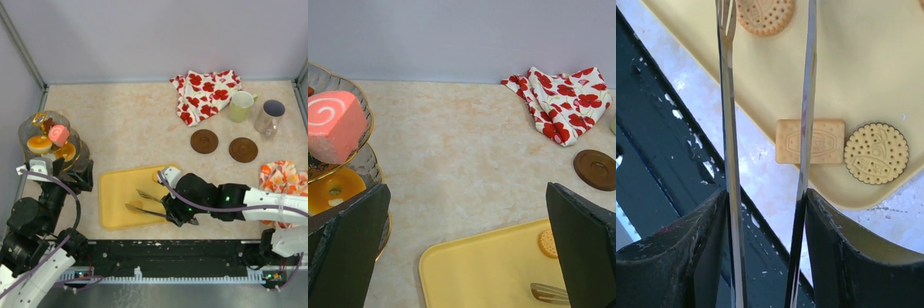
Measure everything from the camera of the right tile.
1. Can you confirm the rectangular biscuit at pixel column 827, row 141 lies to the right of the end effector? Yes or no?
yes
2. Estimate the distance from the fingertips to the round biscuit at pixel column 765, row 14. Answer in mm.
162 millimetres
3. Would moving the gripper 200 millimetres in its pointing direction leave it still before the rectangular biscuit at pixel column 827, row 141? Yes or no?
no
